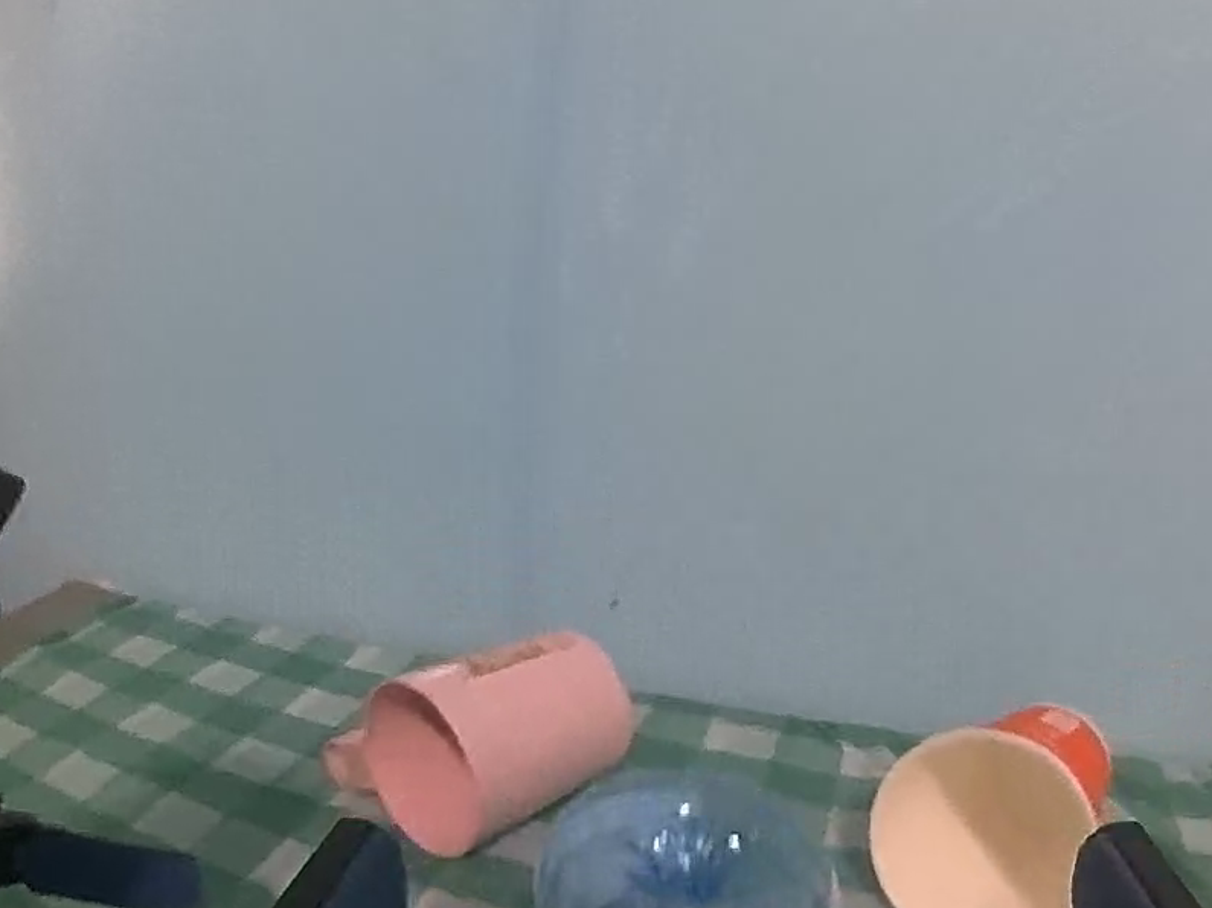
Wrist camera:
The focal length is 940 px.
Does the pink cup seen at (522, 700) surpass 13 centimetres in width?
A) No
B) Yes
A
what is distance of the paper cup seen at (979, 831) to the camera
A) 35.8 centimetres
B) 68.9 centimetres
A
